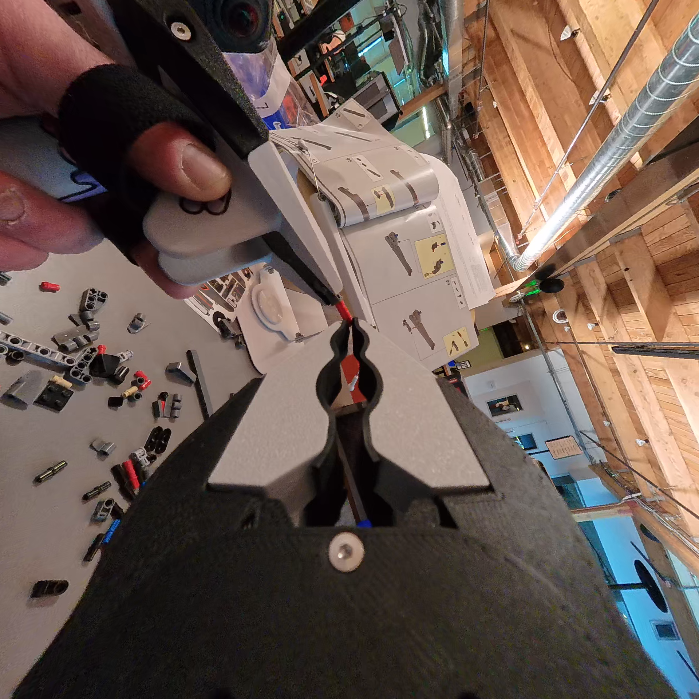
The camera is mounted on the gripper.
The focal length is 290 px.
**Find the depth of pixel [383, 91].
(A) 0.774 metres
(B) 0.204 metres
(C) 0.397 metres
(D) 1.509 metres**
A

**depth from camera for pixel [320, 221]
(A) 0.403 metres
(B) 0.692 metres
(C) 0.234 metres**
A

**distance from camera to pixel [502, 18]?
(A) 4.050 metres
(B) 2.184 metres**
A

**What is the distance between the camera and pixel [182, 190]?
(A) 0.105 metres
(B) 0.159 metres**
A

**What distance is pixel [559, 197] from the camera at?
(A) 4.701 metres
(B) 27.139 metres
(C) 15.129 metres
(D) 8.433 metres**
A

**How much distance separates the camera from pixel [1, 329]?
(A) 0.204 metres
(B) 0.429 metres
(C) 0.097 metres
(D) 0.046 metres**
A

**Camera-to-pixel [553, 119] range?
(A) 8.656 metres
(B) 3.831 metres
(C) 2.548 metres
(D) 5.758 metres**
B

